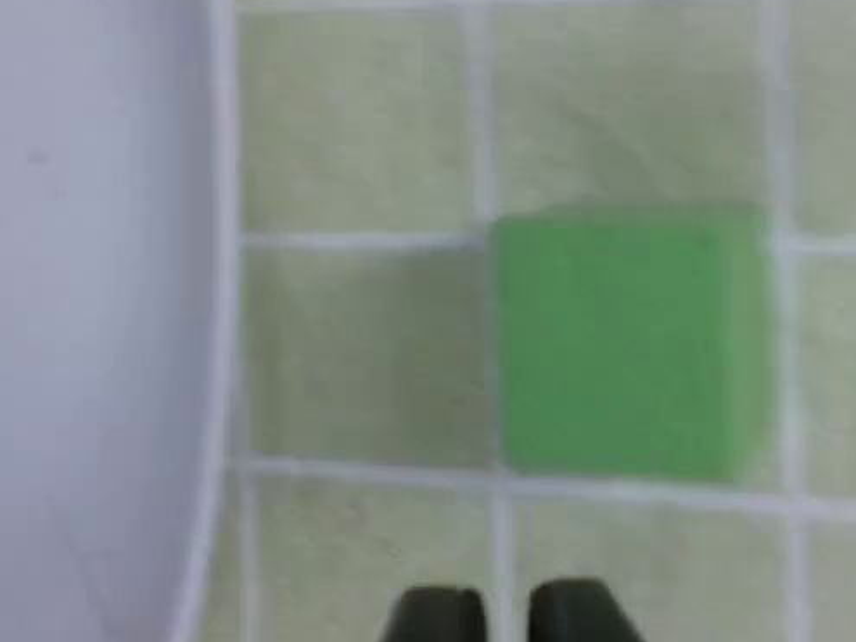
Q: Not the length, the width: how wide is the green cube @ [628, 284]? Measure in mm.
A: 40
